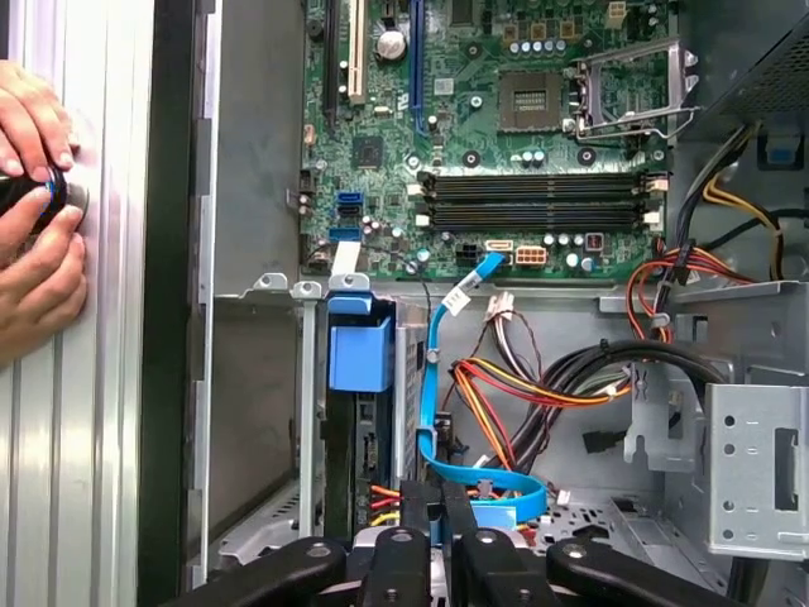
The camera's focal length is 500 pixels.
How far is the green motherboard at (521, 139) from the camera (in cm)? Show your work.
True size: about 24.0 cm
Opposite edges: (303, 135), (665, 142)
Size in the image = sqrt((665 - 303)^2 + (142 - 135)^2) = 362 px
Distance from the camera = focal length * true size / size in the image = 500 * 24.0 / 362 = 33.1 cm
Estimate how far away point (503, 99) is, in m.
0.332
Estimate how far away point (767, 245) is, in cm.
31.4
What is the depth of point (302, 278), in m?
0.356
